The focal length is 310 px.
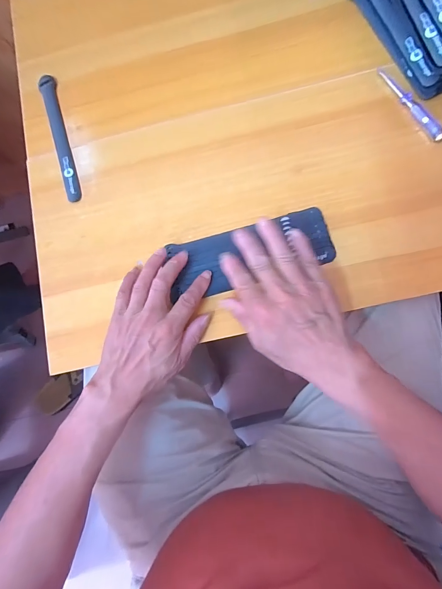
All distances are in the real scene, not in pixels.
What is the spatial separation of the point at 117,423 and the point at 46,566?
0.129m

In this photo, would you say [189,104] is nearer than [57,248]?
No

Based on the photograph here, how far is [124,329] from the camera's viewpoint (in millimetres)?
334

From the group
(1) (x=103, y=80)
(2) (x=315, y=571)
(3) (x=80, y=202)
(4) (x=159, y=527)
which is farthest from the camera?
(1) (x=103, y=80)

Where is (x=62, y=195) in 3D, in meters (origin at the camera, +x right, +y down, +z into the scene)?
(-0.212, -0.133, 0.410)

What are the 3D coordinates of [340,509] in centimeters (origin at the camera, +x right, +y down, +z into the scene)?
(11.4, 20.6, 29.2)

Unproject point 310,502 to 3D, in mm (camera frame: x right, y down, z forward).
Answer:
(87, 203, 299)

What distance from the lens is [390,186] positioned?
1.229 ft

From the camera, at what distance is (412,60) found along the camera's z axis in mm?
366

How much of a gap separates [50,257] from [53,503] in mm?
274

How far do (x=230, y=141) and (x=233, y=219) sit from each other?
104 mm

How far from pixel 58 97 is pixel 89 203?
0.171m

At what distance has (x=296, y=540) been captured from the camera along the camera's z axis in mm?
271

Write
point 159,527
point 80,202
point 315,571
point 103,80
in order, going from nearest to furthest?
1. point 315,571
2. point 159,527
3. point 80,202
4. point 103,80

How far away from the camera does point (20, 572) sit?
263 millimetres

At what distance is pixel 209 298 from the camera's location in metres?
0.367

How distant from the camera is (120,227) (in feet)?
1.329

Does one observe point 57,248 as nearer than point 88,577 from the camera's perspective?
Yes

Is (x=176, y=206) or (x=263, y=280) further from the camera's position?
(x=176, y=206)

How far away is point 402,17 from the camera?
35.7cm

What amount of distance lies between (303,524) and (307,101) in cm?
47.6

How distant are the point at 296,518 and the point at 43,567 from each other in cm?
23.3

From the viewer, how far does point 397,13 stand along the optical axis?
361 mm
